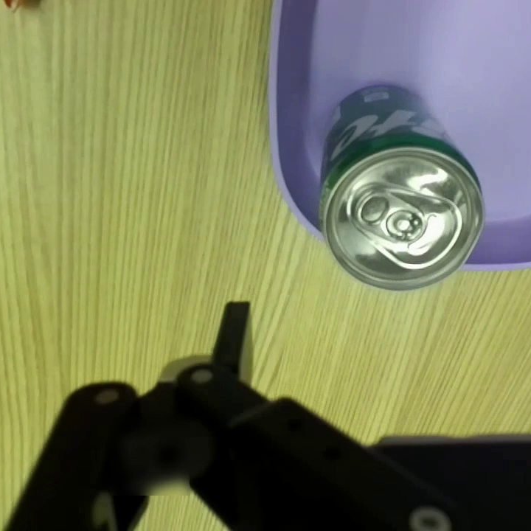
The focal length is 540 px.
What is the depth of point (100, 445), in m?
0.091
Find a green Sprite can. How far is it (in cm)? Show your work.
Pixel: (400, 192)
Opposite edges: (326, 240), (453, 144)
Size in the image = sqrt((453 - 326)^2 + (240 - 144)^2) = 159 px
Actual size: about 5.3 cm
Depth = focal length * actual size / size in the image = 540 * 5.3 / 159 = 18.0 cm
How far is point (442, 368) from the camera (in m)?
0.348
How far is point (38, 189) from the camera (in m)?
0.294
